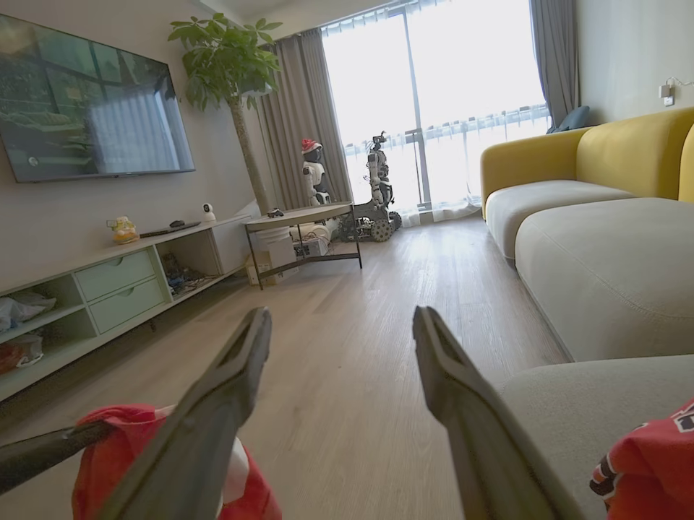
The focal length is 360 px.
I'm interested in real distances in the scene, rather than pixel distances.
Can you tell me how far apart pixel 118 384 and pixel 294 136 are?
3.014 metres

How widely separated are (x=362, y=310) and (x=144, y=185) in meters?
1.632

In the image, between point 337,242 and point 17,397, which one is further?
point 337,242

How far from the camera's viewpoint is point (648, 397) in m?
0.374

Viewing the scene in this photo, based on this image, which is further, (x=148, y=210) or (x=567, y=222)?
(x=148, y=210)

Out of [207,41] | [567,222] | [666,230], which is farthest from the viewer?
[207,41]

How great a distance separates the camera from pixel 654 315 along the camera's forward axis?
59.6 cm

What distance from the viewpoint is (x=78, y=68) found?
1.895 metres

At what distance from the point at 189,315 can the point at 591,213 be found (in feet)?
6.911

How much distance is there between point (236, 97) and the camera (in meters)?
2.958

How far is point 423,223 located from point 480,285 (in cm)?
203.6

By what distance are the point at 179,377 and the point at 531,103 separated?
12.198ft

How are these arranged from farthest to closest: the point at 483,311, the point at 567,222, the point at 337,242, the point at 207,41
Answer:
the point at 337,242, the point at 207,41, the point at 483,311, the point at 567,222

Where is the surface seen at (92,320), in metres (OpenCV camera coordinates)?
(-1.102, 0.263, 1.518)

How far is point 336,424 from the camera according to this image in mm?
975

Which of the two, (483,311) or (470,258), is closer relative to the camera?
(483,311)

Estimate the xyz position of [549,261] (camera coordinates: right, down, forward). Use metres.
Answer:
(0.602, 0.006, 1.077)

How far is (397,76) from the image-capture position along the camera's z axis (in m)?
3.730

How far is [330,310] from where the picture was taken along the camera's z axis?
1.822 metres

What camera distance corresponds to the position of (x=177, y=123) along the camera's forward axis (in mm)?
2552

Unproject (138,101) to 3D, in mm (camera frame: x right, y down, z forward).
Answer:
(-1337, -1017, 2244)

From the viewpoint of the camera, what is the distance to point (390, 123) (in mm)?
3818

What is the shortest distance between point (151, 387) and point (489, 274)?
1645 millimetres
